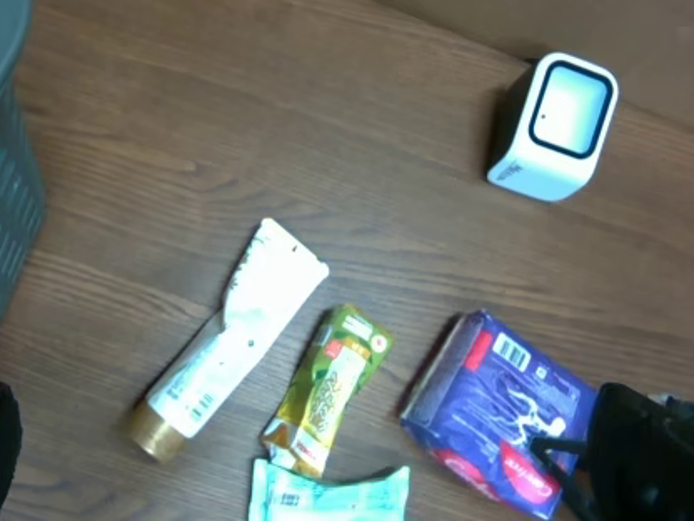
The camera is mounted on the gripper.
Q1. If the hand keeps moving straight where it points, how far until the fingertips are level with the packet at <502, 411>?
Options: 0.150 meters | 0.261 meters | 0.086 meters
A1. 0.261 meters

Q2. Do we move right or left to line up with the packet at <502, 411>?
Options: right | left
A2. right

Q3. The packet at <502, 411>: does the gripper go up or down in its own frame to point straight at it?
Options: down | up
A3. down

